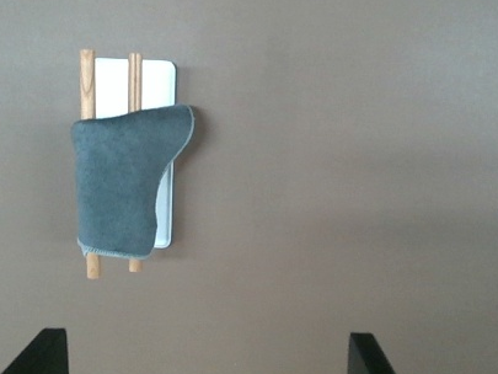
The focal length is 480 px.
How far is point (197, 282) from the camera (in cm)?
63.9
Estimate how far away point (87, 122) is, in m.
0.48
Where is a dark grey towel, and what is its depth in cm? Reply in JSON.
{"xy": [126, 151], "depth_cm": 49.6}
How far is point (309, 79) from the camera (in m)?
0.59
